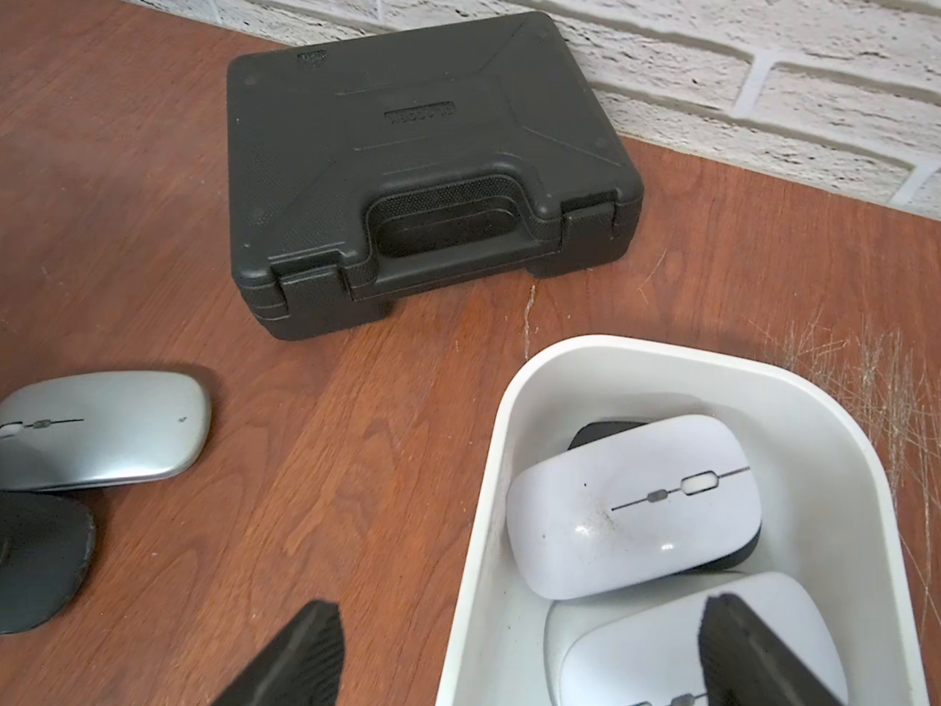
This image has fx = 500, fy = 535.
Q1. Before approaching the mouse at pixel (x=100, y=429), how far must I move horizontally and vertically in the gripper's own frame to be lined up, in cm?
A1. left: 23.6 cm / down: 7.6 cm

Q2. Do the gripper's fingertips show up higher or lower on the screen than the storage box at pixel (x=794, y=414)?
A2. lower

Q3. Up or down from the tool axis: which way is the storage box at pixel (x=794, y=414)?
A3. down

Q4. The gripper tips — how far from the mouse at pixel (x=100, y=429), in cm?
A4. roughly 29.7 cm

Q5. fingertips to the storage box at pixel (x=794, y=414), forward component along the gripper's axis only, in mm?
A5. roughly 136 mm

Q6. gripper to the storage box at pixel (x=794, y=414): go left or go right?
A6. right

